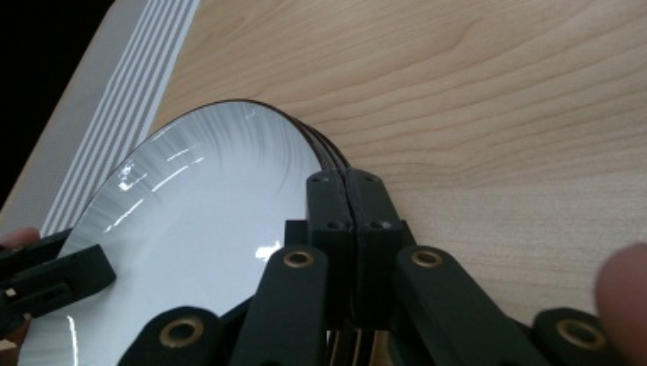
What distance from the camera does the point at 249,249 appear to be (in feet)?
0.552

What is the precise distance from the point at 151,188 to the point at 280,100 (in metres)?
0.093

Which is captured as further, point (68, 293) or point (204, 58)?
point (204, 58)

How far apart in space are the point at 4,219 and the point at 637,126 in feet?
2.113

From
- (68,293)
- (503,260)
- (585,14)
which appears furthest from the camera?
(68,293)

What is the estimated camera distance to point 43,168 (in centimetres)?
47.0

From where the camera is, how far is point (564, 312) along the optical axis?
62mm

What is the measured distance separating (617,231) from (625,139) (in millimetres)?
32

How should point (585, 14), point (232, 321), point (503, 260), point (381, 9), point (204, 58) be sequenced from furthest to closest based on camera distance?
point (204, 58) > point (381, 9) > point (585, 14) > point (503, 260) > point (232, 321)

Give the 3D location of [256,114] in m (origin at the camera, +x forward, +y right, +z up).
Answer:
(0.173, -0.032, 0.032)

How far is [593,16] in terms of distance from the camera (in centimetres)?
14.6

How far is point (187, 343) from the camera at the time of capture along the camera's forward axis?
2.09 inches

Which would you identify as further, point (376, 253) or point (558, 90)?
point (558, 90)

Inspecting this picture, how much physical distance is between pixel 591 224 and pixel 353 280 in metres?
0.087

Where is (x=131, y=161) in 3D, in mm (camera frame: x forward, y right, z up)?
(197, -105, 12)

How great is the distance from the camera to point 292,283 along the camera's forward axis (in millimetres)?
65

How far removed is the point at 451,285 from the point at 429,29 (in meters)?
0.161

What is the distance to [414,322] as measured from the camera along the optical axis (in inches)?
2.61

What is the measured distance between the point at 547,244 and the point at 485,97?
2.60 inches

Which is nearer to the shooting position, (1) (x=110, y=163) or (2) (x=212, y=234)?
(2) (x=212, y=234)

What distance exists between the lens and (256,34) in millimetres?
283

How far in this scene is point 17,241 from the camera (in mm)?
211

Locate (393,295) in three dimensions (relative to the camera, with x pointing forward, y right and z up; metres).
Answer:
(0.078, 0.015, -0.024)
